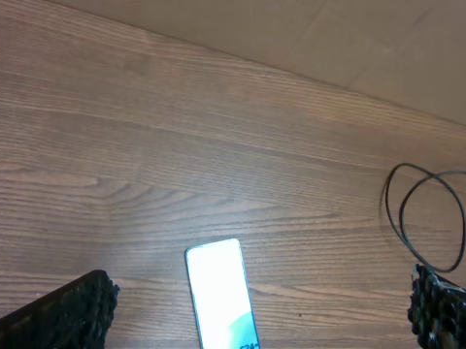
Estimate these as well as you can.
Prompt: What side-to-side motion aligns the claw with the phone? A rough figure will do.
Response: Left 66 mm

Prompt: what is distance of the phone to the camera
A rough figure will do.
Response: Approximately 429 mm

